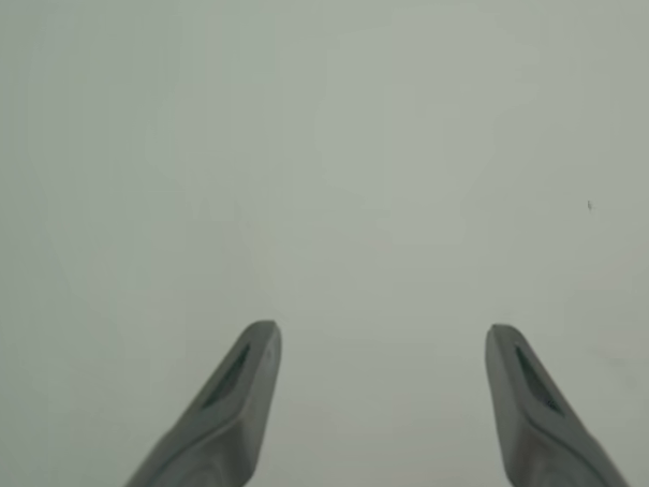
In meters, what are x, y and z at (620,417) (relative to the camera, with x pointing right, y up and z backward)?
(0.307, -0.180, -0.496)

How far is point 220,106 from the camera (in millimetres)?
597

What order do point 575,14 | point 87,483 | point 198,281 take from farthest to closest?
1. point 87,483
2. point 198,281
3. point 575,14

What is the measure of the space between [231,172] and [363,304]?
0.204 metres

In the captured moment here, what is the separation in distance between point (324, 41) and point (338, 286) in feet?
0.818

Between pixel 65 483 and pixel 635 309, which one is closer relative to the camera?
pixel 635 309

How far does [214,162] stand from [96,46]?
0.601 feet

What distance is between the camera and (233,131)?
0.595 m

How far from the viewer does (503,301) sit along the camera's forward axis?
1.715ft

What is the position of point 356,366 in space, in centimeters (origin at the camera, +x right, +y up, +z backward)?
(3.5, -13.9, -58.4)

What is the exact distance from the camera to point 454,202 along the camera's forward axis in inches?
20.78

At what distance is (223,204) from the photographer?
611 mm

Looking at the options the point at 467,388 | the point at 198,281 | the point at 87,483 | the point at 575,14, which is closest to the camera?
the point at 575,14

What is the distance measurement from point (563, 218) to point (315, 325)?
0.288 metres

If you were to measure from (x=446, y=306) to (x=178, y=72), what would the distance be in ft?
1.248

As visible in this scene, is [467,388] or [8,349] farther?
[8,349]

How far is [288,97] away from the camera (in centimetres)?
57.1

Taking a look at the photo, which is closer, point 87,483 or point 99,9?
point 99,9

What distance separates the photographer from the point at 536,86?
0.490 m

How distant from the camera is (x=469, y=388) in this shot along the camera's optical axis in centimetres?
54.4

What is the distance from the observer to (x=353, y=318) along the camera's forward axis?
578mm

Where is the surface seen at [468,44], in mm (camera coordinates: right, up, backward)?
(136, 188, -506)

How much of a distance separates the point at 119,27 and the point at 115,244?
23.9 centimetres
